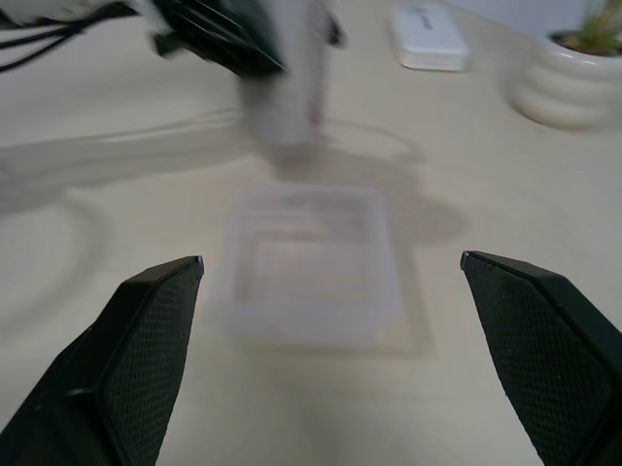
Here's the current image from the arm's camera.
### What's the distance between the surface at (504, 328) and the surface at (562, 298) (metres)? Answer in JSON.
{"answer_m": 0.017}

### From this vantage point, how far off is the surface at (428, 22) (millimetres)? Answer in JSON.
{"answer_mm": 568}

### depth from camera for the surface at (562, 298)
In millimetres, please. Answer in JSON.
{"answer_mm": 69}

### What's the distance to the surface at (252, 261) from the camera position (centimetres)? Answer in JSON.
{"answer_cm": 26.7}

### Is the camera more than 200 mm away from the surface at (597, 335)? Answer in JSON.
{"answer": false}

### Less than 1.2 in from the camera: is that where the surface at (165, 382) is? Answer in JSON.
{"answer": false}

